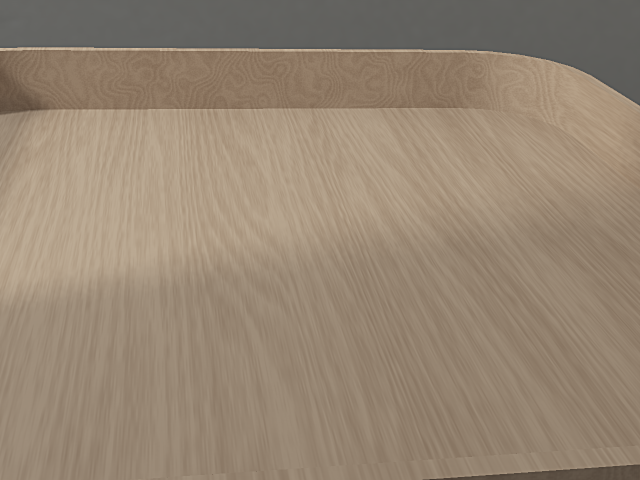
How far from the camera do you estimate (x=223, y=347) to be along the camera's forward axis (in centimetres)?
22.9

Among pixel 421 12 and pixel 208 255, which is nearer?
pixel 208 255

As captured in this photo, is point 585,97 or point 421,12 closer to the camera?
point 585,97

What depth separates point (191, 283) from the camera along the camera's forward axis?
0.26 m

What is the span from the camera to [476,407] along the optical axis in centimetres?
21.0

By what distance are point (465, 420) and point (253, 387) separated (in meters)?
0.05

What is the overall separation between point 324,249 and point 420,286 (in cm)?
3.5

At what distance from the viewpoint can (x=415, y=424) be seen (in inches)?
8.01

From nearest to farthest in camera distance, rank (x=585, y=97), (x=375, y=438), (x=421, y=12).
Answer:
1. (x=375, y=438)
2. (x=585, y=97)
3. (x=421, y=12)

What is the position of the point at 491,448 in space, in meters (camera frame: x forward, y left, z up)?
(0.197, -0.037, -0.045)

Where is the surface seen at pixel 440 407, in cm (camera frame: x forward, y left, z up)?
(21.0, -2.8, -3.8)

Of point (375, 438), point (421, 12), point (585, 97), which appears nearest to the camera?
point (375, 438)

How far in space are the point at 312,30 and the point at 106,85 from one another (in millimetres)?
215

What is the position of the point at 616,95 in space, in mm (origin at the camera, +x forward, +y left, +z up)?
(363, -117, 57)

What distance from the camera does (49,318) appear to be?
0.782ft

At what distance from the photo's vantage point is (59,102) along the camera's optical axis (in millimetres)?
400

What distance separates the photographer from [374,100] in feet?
1.38

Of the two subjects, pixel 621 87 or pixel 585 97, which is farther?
pixel 621 87

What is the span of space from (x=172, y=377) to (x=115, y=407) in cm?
1.7

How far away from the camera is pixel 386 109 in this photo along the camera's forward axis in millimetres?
423

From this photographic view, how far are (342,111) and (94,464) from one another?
0.849 ft

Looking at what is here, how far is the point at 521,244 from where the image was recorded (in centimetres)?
29.3

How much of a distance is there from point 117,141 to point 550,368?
20.9cm
